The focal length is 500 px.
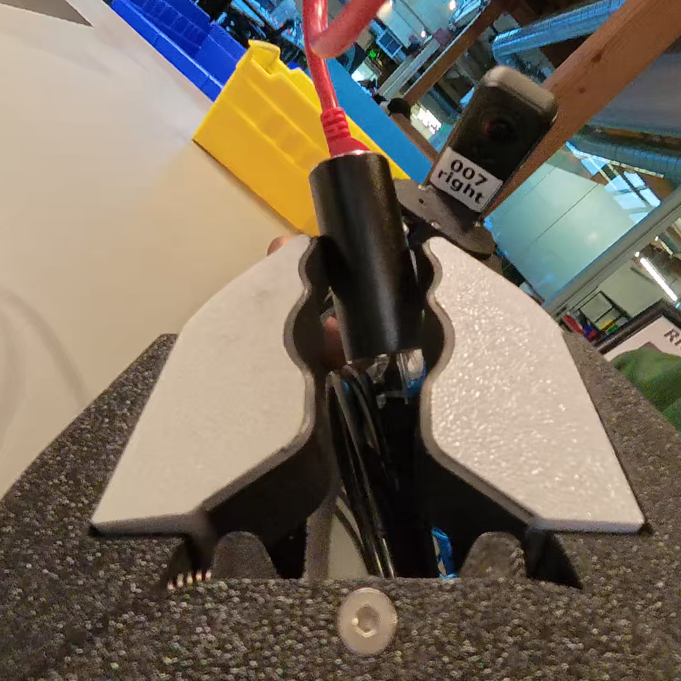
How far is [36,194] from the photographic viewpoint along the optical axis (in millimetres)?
238

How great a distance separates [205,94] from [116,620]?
66.8 cm

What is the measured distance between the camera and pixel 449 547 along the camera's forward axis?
0.13 metres

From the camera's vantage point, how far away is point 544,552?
0.07 metres

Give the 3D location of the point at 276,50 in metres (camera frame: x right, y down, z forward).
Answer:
(-0.074, -0.339, 0.549)

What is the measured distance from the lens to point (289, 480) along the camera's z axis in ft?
0.24

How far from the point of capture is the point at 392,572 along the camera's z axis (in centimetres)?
9.8

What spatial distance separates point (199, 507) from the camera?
0.07 meters

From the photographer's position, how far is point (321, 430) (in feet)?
0.28

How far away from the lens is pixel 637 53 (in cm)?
150.9

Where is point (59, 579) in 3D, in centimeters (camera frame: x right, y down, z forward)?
(-3.2, 2.7, 6.2)

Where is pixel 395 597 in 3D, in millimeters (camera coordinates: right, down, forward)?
(6, 26, 55)

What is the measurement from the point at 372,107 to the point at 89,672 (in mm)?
978

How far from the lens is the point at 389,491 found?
0.12 metres

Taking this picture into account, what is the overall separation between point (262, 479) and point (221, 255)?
11.06 inches
